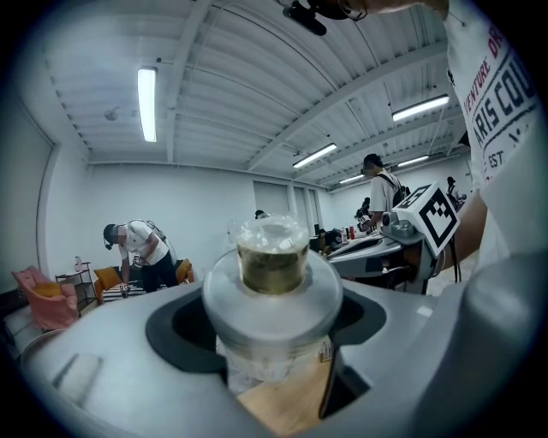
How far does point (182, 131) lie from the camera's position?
5.888ft

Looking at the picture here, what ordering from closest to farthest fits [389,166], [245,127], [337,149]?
[245,127]
[337,149]
[389,166]

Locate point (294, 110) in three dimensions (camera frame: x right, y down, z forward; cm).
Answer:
(38.7, -182.0, 181.7)

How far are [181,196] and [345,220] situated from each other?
6045 millimetres

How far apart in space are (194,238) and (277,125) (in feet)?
9.519

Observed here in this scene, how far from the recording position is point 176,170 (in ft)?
8.193

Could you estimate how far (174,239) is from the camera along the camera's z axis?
2308 millimetres

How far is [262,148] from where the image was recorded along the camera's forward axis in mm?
2886

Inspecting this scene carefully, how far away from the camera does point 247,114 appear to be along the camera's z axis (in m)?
1.793

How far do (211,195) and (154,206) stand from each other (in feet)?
4.264

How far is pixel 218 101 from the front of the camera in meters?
1.425

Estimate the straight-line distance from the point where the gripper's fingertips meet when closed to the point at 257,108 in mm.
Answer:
2411

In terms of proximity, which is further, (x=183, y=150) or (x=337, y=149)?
(x=337, y=149)

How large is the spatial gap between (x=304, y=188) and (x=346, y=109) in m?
3.718

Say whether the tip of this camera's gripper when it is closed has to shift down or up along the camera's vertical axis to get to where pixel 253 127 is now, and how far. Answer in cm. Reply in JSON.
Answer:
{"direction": "up", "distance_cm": 176.0}

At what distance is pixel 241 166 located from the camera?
3427mm

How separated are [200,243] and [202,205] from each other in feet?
2.860

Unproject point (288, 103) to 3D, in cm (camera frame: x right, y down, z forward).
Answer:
(26.8, -182.2, 166.9)

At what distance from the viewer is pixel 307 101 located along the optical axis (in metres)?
1.621

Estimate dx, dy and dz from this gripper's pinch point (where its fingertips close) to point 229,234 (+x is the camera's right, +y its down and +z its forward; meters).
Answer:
(-0.913, 0.321, 2.563)

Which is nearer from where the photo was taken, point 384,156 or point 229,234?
point 229,234

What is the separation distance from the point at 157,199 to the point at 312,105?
347.6 centimetres

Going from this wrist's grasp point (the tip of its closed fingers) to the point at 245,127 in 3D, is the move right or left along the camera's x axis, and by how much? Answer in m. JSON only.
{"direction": "left", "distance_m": 0.507}

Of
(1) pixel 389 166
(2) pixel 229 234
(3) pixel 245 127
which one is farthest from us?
(1) pixel 389 166

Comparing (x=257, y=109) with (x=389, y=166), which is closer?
(x=257, y=109)

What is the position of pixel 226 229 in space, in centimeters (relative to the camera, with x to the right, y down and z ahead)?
(-113.1, 30.6, 308.6)

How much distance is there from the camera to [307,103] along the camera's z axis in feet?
5.434
